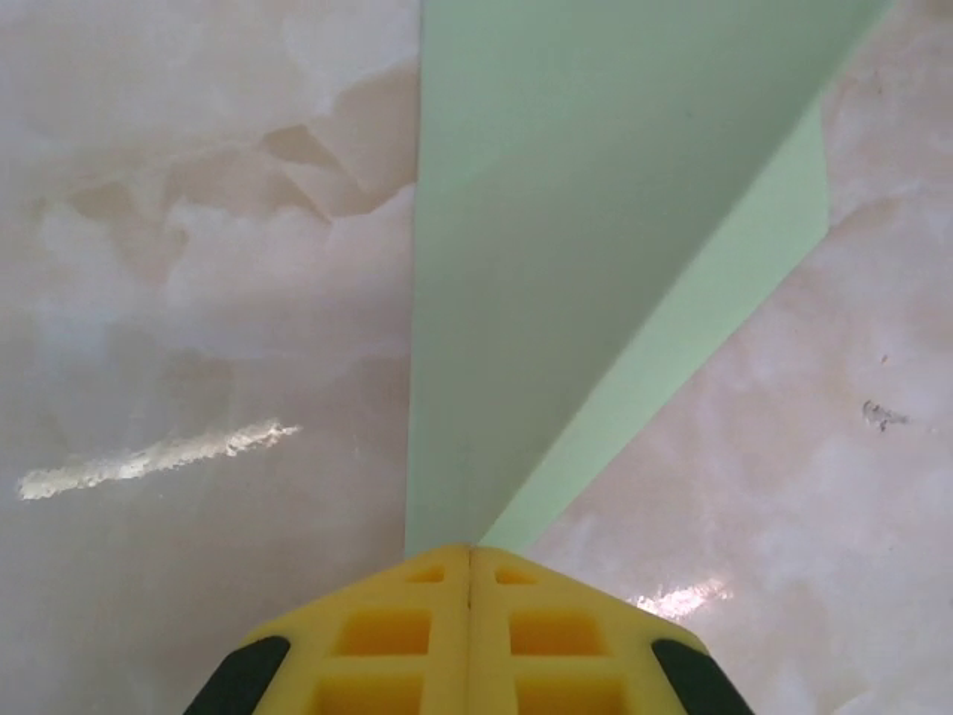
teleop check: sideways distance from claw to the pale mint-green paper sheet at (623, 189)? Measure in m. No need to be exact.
0.03 metres to the right
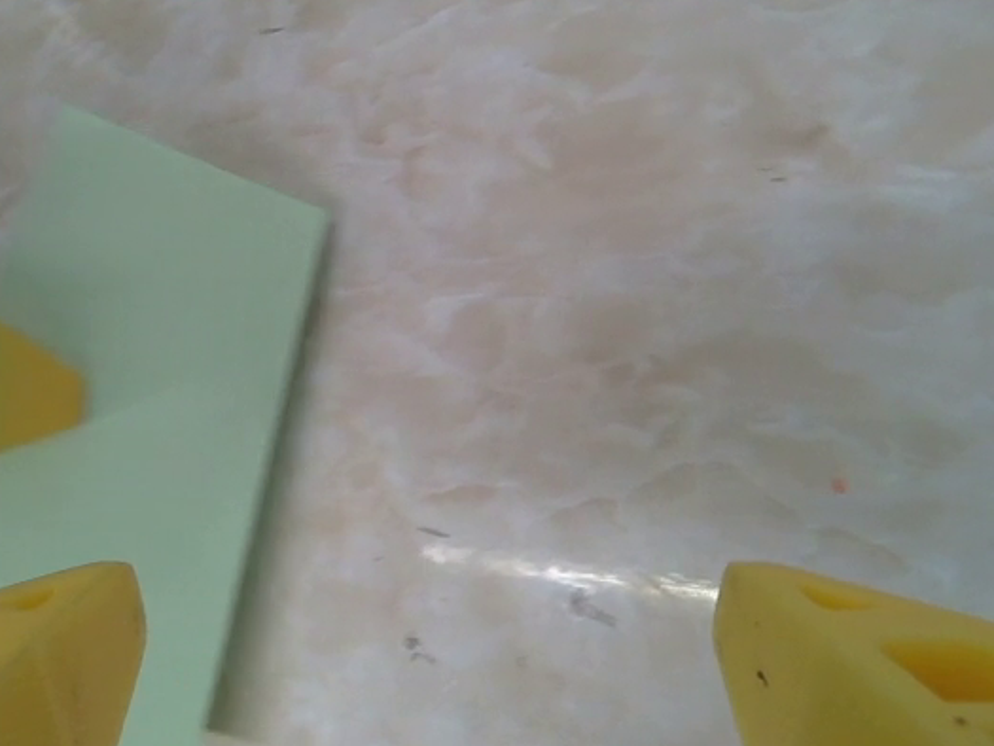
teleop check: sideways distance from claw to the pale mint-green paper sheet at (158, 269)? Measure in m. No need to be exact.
0.08 metres to the left
